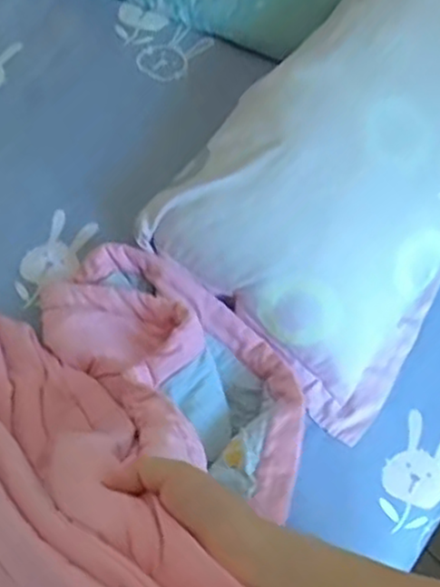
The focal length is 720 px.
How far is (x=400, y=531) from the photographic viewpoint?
0.90 metres

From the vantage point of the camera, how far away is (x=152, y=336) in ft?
3.11

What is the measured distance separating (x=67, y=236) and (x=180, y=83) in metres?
0.32

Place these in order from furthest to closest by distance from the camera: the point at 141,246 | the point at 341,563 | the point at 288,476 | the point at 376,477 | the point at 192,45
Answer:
the point at 192,45 > the point at 141,246 > the point at 376,477 > the point at 288,476 > the point at 341,563

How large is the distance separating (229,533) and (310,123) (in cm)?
73.0

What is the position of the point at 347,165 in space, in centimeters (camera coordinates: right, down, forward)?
(16.3, -15.8, 97.8)

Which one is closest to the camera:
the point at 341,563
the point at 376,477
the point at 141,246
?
the point at 341,563

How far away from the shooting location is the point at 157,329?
95.3 cm

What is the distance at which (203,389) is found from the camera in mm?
898

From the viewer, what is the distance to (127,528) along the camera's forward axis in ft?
1.19

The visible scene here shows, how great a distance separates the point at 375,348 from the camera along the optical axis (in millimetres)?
966

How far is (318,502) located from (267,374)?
0.18 m

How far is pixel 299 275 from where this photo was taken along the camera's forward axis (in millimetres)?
956

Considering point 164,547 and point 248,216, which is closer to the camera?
point 164,547

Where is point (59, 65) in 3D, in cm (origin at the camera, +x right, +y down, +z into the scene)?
(-27.1, -37.2, 125.7)

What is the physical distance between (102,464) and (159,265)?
0.60 metres

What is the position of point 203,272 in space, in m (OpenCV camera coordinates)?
(-0.023, -0.024, 0.975)

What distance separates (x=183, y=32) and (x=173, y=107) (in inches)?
4.64

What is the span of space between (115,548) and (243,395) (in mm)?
616

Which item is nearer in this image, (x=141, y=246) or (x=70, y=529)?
(x=70, y=529)

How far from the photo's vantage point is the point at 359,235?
96.4cm

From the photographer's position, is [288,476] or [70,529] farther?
[288,476]

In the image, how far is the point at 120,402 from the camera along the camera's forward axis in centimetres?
84.0
